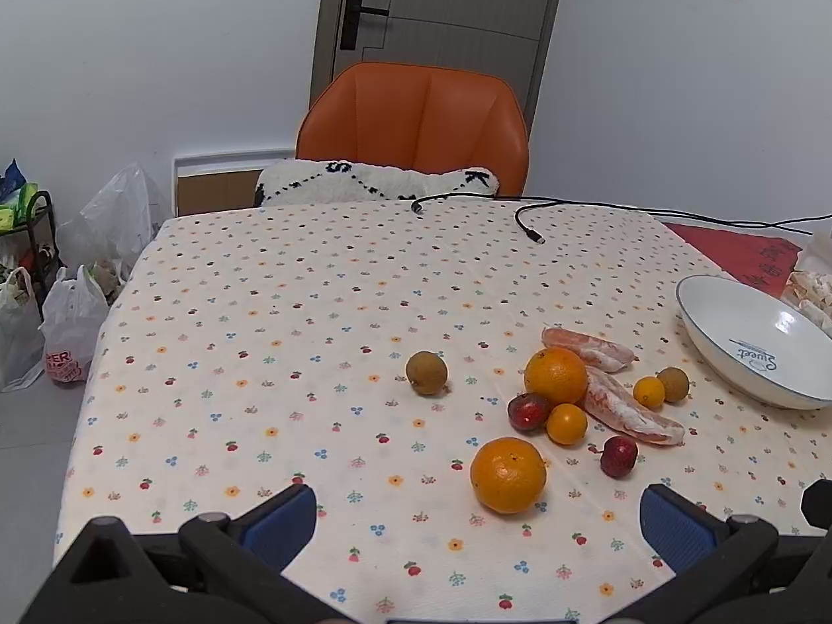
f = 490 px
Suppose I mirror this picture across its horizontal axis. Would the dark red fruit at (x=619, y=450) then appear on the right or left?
right
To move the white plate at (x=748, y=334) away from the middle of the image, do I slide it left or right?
right
